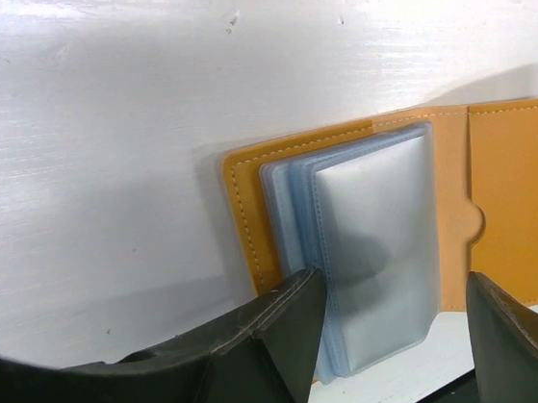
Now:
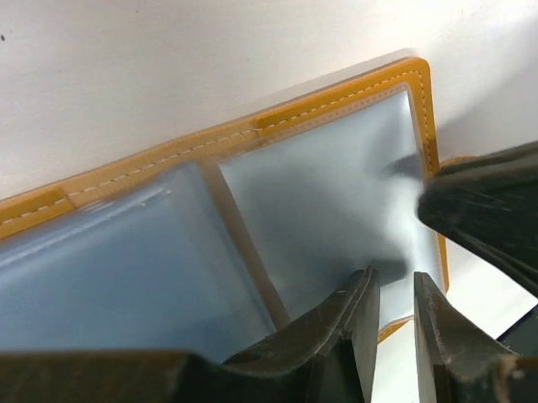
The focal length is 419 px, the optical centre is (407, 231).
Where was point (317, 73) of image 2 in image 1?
[469, 75]
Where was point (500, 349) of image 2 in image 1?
on the gripper
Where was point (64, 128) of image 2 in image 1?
[346, 72]
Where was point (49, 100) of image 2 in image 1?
[346, 55]
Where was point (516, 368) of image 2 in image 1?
on the gripper
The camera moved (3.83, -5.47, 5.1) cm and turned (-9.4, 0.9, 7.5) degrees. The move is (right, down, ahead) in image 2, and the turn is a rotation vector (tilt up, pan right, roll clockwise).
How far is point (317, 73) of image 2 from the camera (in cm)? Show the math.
Same point in image 1: (469, 75)
Lens distortion: small
Corrected for the turn = (469, 75) rotated by (9.4, -0.9, -7.5) degrees = (440, -16)
Disparity in x = 440 - 317 = 123 px
Pixels from centre = 440 - 407 = 33 px
Depth = (focal length * move right - pixels from centre * move ahead) / disparity = (419 * 3.83 - 33 * 5.1) / 123 = (1604.77 - 168.3) / 123 = 1436.47 / 123 = 11.7 cm
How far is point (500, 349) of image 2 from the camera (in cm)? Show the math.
Same point in image 1: it moves with the camera, so can't triangulate
Estimated depth ~ 7.9 cm
